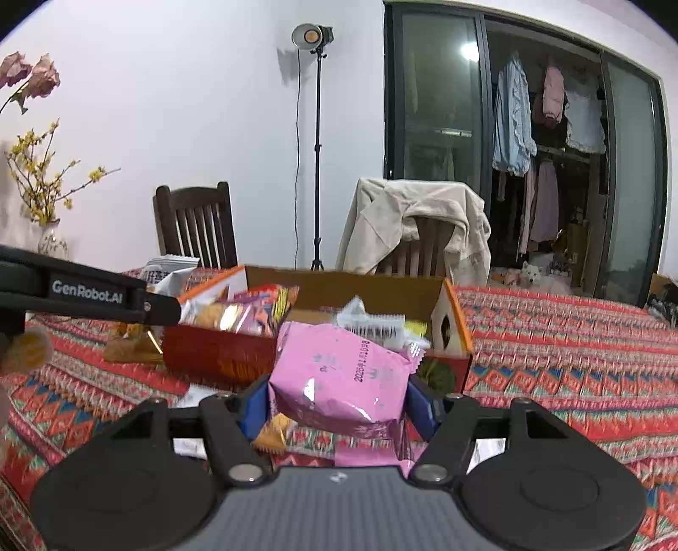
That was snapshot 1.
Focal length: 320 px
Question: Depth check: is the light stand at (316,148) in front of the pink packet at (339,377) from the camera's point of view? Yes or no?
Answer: No.

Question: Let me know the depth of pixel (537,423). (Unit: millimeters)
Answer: 72 mm.

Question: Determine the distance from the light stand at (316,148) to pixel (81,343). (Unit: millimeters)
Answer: 1616 mm.

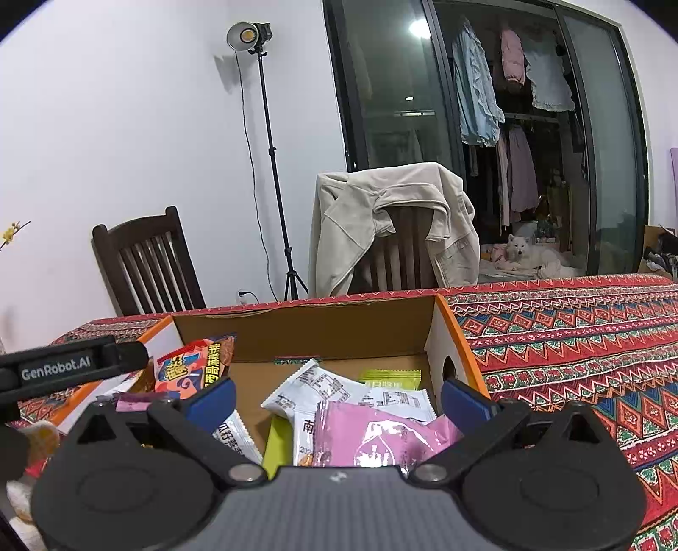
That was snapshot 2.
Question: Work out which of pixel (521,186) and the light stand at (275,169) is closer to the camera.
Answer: The light stand at (275,169).

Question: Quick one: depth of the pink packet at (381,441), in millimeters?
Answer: 162 mm.

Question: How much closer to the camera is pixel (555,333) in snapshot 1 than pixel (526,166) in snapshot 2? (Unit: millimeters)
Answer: 2112 mm.

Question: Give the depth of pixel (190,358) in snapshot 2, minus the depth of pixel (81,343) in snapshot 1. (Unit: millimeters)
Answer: -78 mm.

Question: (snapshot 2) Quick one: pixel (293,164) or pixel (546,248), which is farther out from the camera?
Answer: Pixel (546,248).

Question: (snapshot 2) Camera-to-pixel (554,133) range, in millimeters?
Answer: 2581 mm.

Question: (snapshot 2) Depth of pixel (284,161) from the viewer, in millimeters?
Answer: 1559 mm.

